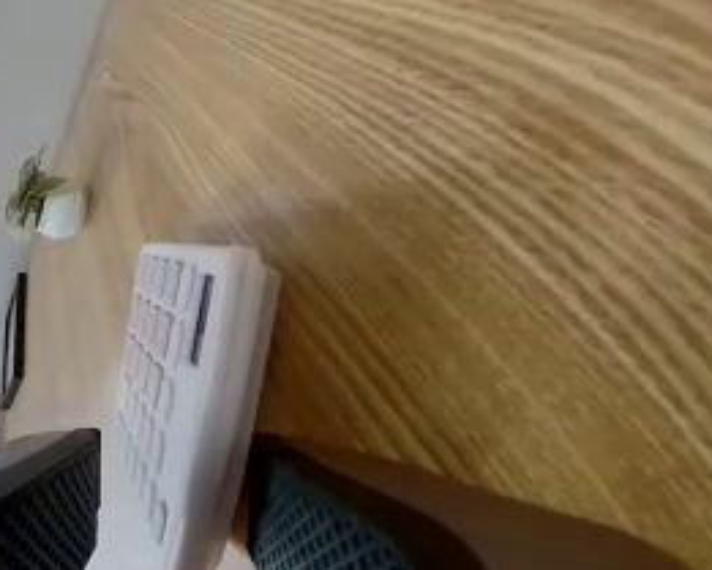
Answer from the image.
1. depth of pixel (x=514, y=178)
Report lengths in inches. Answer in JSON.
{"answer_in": 3.9}
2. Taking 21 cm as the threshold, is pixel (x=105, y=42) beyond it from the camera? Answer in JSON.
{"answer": true}
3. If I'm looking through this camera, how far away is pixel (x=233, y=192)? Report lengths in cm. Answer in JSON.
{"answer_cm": 17.0}
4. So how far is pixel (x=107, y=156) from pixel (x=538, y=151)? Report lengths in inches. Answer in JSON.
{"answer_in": 13.3}
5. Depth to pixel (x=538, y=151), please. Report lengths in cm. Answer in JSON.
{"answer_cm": 9.6}
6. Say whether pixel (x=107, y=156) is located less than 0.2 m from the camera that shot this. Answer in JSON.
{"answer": false}
